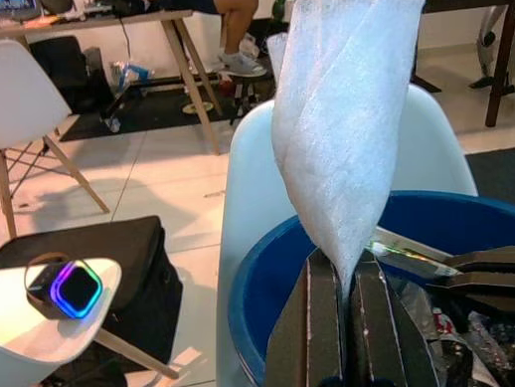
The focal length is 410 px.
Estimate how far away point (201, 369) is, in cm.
102.3
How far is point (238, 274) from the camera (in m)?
0.346
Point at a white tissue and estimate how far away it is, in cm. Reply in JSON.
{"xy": [347, 54], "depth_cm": 9.3}
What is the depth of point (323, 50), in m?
0.095
